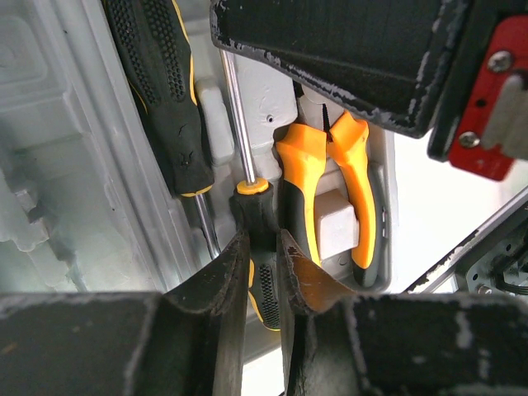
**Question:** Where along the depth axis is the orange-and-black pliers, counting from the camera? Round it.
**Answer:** 6 inches.

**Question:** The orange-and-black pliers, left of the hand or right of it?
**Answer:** Right.

